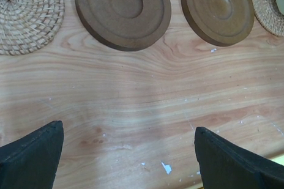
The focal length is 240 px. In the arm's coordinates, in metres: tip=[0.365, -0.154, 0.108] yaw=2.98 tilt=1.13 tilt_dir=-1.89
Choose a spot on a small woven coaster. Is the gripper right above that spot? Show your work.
Small woven coaster: at (267, 5)
Spot straight below the gripper: (97, 138)
Error right in the image ≈ 0.236 m
Error up in the image ≈ 0.203 m
Image right, in the arm's axes = (cos(yaw), sin(yaw)) = (cos(2.98), sin(2.98)) = (-0.987, 0.161)
Image up, in the arm's axes = (-sin(yaw), cos(yaw)) = (-0.161, -0.987)
Move = error right × image right + error up × image up = 0.236 × (-0.987, 0.161) + 0.203 × (-0.161, -0.987) = (-0.266, -0.162) m
New position = tip + move = (0.365, -0.154) + (-0.266, -0.162) = (0.099, -0.316) m
Distance to move = √((-0.266)² + (-0.162)²) = 0.311 m
Lined up (within 0.02 m)? 0.311 ≥ 0.02, so no
